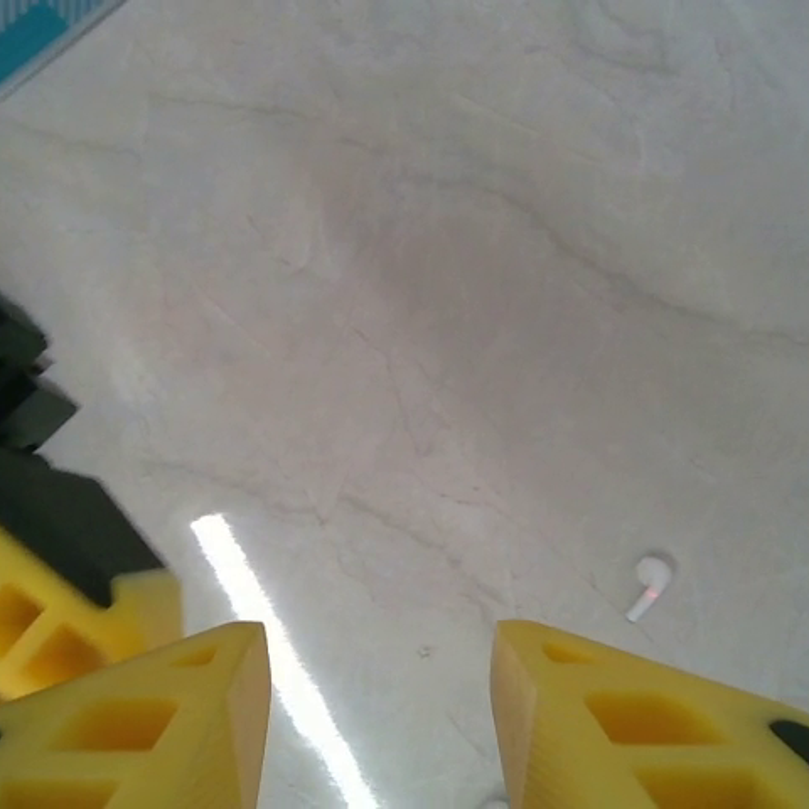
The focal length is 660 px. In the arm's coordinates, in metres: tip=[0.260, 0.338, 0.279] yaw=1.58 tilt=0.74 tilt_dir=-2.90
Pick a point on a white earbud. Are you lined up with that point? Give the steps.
White earbud: at (649, 587)
Where the gripper would land if lowered straight down: (484, 600)
Offset right in the image ≈ 0.081 m
Offset up in the image ≈ 0.005 m
Image right, in the arm's axes = (cos(yaw), sin(yaw)) = (cos(1.58), sin(1.58)) = (-0.009, 1.000)
Image up, in the arm's axes = (-sin(yaw), cos(yaw)) = (-1.000, -0.009)
Move = offset right × image right + offset up × image up = 0.081 × (-0.009, 1.000) + 0.005 × (-1.000, -0.009) = (-0.006, 0.081) m
New position = tip + move = (0.260, 0.338) + (-0.006, 0.081) = (0.254, 0.419) m
Length of the move = √((-0.006)² + 0.081²) = 0.081 m
Lined up (within 0.02 m)? 0.081 ≥ 0.02, so no
